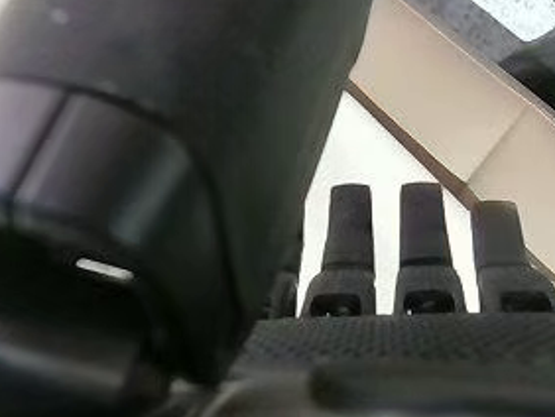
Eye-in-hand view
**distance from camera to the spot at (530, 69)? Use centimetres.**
About 52.6 centimetres

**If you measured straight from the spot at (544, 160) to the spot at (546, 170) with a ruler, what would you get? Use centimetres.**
About 0.7 centimetres

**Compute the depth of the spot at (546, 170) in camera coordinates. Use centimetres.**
About 39.6 centimetres

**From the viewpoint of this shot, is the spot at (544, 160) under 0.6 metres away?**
Yes

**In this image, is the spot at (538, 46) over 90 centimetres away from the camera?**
No

